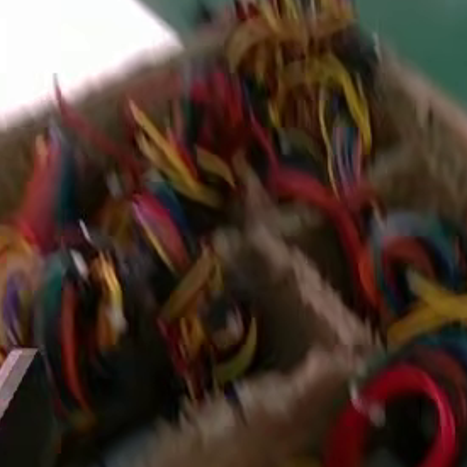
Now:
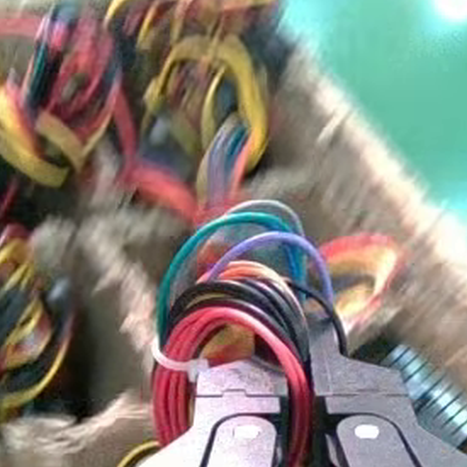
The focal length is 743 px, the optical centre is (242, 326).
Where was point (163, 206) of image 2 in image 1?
[305, 202]
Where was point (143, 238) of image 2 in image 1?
[296, 230]
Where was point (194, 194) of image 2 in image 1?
[328, 188]
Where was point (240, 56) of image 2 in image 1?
[338, 69]
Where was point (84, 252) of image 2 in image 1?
[256, 250]
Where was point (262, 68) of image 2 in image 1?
[356, 74]
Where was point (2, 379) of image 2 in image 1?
[217, 357]
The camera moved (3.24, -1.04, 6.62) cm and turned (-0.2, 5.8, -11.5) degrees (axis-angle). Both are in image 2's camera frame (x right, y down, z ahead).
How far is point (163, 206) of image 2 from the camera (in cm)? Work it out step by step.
Match in image 1: (305, 202)
Lens distortion: small
With the camera's turn undone = (305, 202) rotated by (0.2, -5.8, 11.5) degrees = (254, 207)
Parallax in x = 254 - 163 = 91 px
Pixels from centre = 254 - 242 = 12 px
Depth = (focal length · move right - pixels from centre · move ahead) / parallax = (743 · 3.24 - 12 · 6.62) / 91 = (2407.32 - 79.44) / 91 = 2327.88 / 91 = 25.6 cm
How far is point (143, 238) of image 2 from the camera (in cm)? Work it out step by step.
Match in image 1: (296, 230)
Lens distortion: small
With the camera's turn undone = (296, 230) rotated by (0.2, -5.8, 11.5) degrees = (239, 233)
Parallax in x = 239 - 143 = 96 px
Pixels from centre = 239 - 242 = -3 px
Depth = (focal length · move right - pixels from centre · move ahead) / parallax = (743 · 3.24 - (-3) · 6.62) / 96 = (2407.32 - (-19.86)) / 96 = 2427.18 / 96 = 25.3 cm
